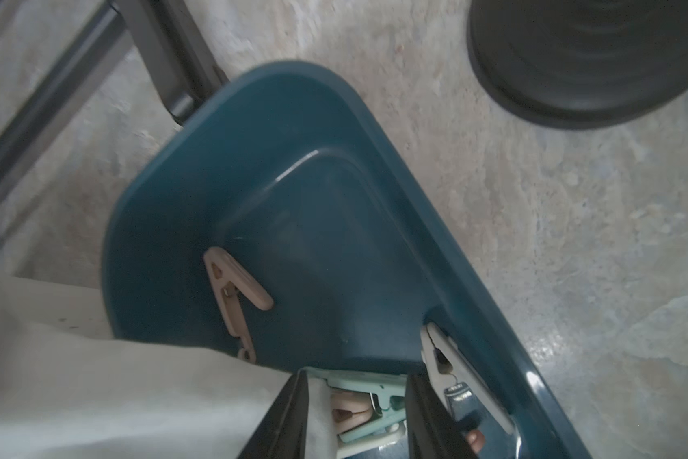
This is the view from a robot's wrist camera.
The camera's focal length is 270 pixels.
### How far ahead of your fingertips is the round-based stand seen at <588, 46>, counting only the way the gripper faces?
Approx. 88mm

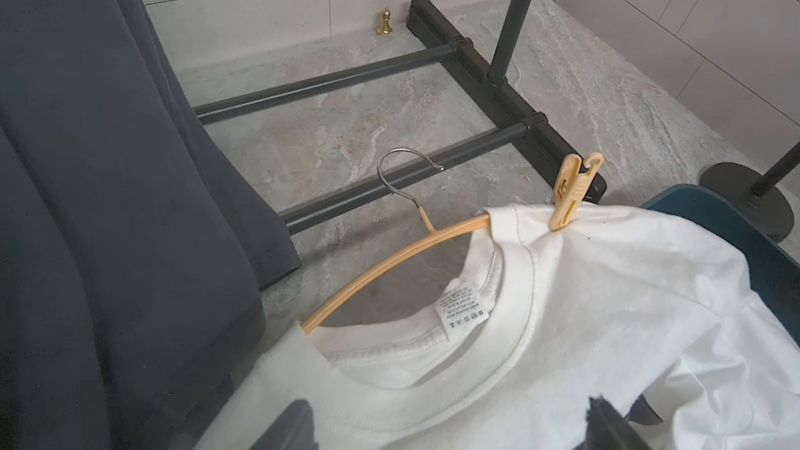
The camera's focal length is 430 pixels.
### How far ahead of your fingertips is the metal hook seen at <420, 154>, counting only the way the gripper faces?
Approx. 364mm

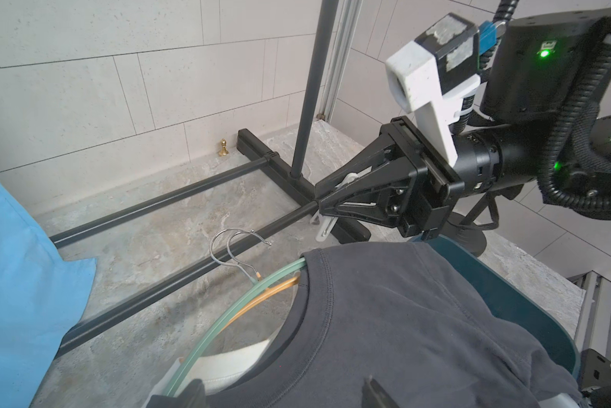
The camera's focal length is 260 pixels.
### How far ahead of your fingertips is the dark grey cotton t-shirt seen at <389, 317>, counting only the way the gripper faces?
Approx. 129mm

